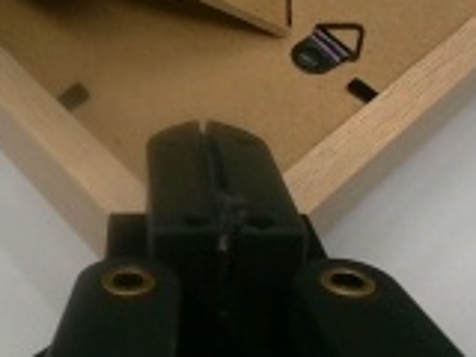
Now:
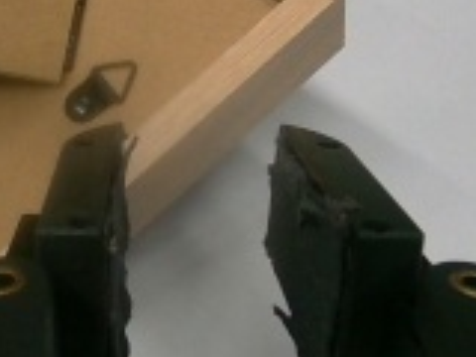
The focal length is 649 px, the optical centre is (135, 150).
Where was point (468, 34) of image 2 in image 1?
out of view
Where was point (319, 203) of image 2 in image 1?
on the gripper
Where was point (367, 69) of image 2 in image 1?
out of view
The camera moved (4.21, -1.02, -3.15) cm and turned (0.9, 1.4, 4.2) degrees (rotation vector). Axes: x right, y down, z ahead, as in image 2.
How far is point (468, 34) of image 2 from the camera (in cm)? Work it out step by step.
Same point in image 1: out of view, so can't triangulate
Estimated depth ≈ 22.8 cm
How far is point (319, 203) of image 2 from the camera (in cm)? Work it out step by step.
Same point in image 1: it moves with the camera, so can't triangulate
Estimated depth ≈ 8.3 cm
